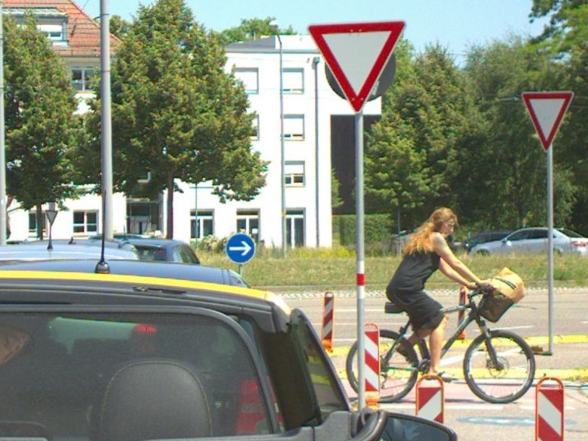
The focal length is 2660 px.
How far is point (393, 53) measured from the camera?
21.6m

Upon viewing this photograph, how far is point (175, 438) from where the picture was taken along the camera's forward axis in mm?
4640

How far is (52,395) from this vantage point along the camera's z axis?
461 cm

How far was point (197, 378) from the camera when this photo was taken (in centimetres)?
463

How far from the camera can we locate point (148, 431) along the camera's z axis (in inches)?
183

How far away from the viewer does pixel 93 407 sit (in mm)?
4610

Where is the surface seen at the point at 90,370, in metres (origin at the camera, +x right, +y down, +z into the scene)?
(-0.35, 0.26, 4.63)

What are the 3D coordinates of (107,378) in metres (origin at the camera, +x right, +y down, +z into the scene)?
(-0.32, 0.27, 4.62)

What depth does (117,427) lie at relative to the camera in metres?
4.62

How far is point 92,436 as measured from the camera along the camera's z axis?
15.1 ft

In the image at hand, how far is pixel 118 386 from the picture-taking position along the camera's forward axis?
4620mm
